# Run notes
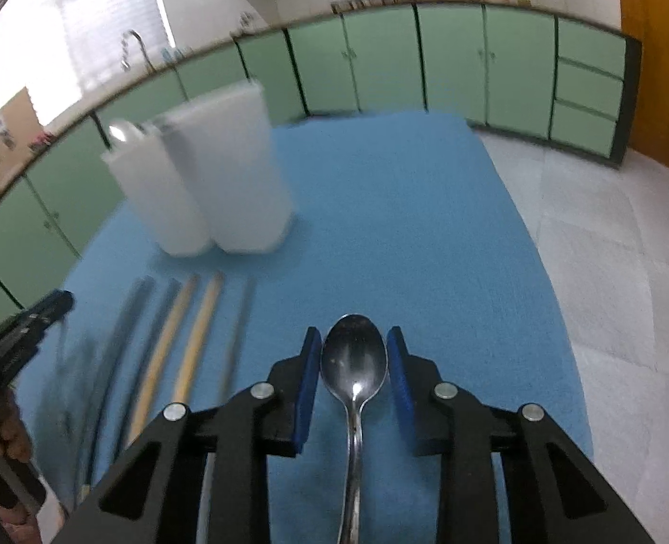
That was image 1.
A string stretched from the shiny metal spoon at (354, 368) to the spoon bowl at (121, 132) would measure 0.28 metres.
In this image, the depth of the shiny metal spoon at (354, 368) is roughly 0.12 metres.
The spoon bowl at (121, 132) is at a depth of 0.20 metres.
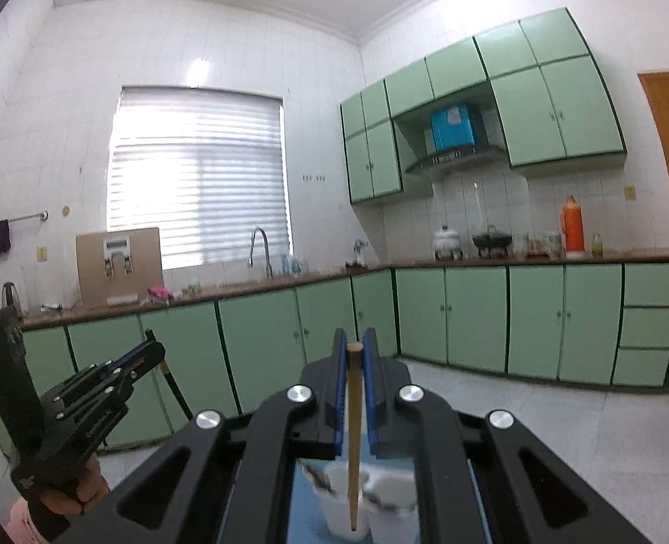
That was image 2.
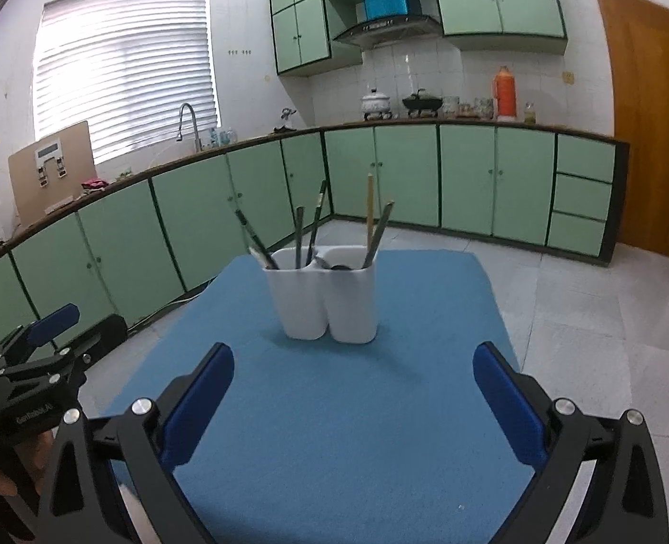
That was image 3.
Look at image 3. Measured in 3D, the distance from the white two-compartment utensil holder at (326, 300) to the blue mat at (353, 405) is 0.14 metres.
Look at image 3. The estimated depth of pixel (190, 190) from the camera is 1.42 metres.
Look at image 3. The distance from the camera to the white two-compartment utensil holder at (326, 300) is 0.39 metres.
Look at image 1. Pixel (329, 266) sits 0.20 metres from the camera.
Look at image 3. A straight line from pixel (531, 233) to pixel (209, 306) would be 1.72 metres long.
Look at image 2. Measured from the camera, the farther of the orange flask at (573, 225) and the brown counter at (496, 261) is the brown counter.
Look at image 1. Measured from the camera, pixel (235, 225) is 0.22 metres away.
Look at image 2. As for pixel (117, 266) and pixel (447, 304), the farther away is pixel (447, 304).
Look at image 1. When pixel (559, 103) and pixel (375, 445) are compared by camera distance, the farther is pixel (559, 103).
